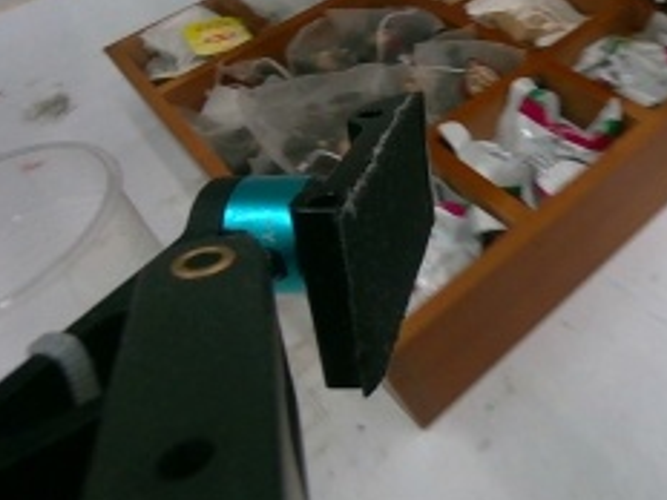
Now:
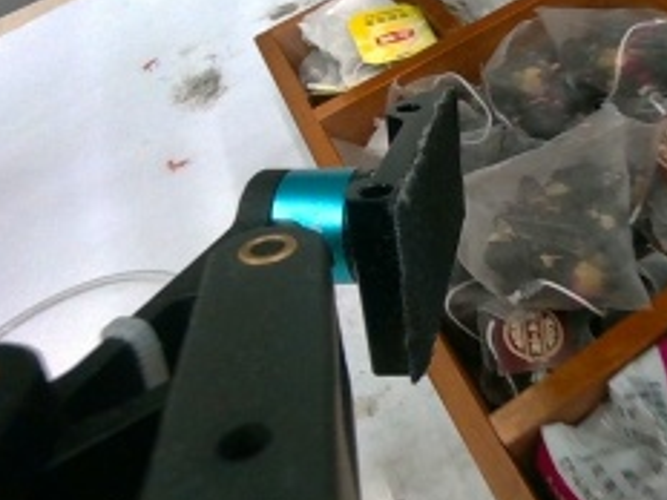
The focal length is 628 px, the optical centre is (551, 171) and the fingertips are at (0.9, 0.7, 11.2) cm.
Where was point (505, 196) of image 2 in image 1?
[297, 116]
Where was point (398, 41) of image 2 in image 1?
[222, 40]
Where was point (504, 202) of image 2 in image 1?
[296, 120]
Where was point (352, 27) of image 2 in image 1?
[185, 33]
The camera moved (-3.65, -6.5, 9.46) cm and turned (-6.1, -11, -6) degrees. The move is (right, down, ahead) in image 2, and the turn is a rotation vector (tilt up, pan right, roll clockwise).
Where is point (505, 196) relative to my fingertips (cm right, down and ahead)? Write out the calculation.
In image 1: (297, 116)
Lens distortion: small
Corrected for the turn = (297, 116) rotated by (6.1, 11, 6) degrees = (436, 33)
Shift in y = 33 − 196 = -163 px
Pixels from centre = 33 − 171 = -138 px
Depth = (focal length × move down − pixels from centre × move ahead) / shift = (628 × (-6.5) − (-138) × 9.46) / (-163) = (-4082 − (-1305.48)) / (-163) = -2776.52 / (-163) = 17.0 cm
Right of the camera = (x − centre x) × depth / focal length = (505 − 551) × 17.0 / 628 = -1.2 cm
Down from the camera = (y − centre y) × depth / focal length = (196 − 171) × 17.0 / 628 = 0.7 cm
From the fingertips = (right, down, depth) − fingertips = (-1.2, 0.7, 17.0) − (0.9, 0.7, 11.2) = (-2.1, 0.0, 5.8) cm
Is that point where the fingertips would close? no
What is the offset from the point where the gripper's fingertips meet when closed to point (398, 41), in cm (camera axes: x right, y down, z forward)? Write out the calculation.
In image 1: (222, 40)
Lens distortion: small
Corrected for the turn = (222, 40) rotated by (6.1, 11, 6) degrees = (374, -45)
Shift in y = -45 − 41 = -86 px
Pixels from centre = -45 − 171 = -216 px
Depth = (focal length × move down − pixels from centre × move ahead) / shift = (628 × (-6.5) − (-216) × 9.46) / (-86) = (-4082 − (-2043.36)) / (-86) = -2038.64 / (-86) = 23.7 cm
Right of the camera = (x − centre x) × depth / focal length = (398 − 551) × 23.7 / 628 = -5.8 cm
Down from the camera = (y − centre y) × depth / focal length = (41 − 171) × 23.7 / 628 = -4.9 cm
From the fingertips = (right, down, depth) − fingertips = (-5.8, -4.9, 23.7) − (0.9, 0.7, 11.2) = (-6.7, -5.6, 12.5) cm
Is that point where the fingertips would close? no
